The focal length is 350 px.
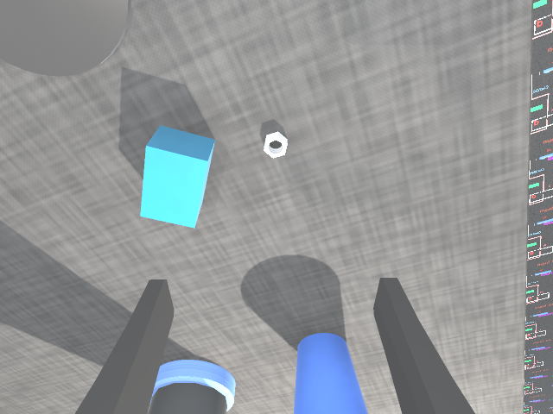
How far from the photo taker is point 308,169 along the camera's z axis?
8.84 inches

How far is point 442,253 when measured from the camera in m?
0.267

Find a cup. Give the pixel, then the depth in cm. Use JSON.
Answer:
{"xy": [327, 378], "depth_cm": 28.6}

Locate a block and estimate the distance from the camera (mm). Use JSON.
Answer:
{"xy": [175, 176], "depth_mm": 195}

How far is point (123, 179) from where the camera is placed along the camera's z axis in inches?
9.01

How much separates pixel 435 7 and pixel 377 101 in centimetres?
5.1

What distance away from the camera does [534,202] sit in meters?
1.006

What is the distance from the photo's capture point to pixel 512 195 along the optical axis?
236 mm

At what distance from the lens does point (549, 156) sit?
36.23 inches

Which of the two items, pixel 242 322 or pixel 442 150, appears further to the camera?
pixel 242 322

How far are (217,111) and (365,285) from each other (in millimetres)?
184

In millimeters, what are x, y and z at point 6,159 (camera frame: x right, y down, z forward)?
(-171, -30, 220)

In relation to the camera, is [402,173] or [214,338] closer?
[402,173]

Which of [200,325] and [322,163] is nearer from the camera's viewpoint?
[322,163]

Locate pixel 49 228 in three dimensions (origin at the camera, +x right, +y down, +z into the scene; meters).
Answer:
(-0.165, 0.016, 0.253)

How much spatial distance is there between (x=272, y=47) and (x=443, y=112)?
0.105 meters

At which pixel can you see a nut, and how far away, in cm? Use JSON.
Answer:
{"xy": [276, 151], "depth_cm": 21.3}

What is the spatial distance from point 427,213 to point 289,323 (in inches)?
6.20

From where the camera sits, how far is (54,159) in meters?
0.220

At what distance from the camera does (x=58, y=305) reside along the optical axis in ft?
0.995
